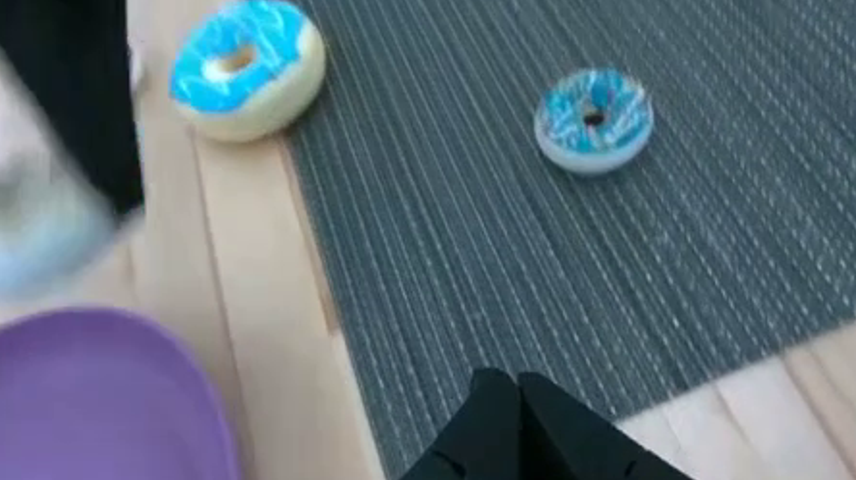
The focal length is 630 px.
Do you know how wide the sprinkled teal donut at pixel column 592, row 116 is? 4.8 centimetres
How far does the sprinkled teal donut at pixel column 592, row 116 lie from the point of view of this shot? 26.8 centimetres
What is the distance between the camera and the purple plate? 26.6 centimetres
